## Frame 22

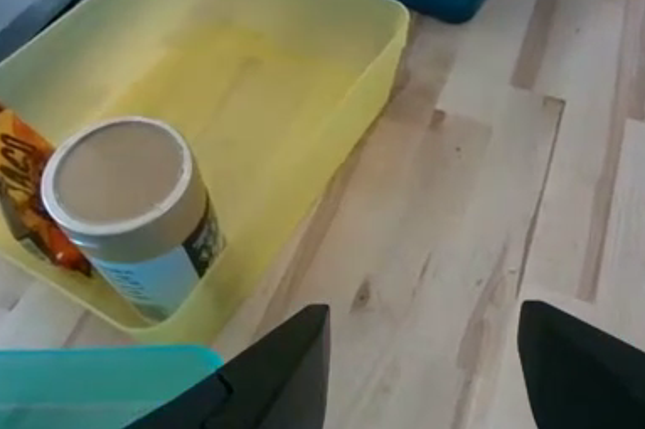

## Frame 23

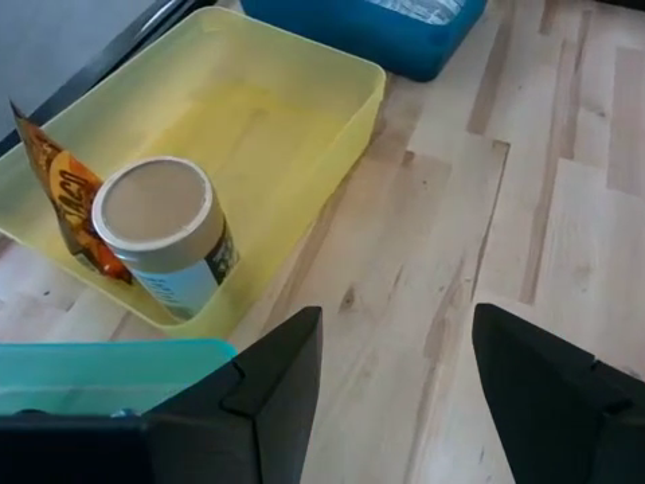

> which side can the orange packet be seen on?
Left
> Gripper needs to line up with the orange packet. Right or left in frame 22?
Left
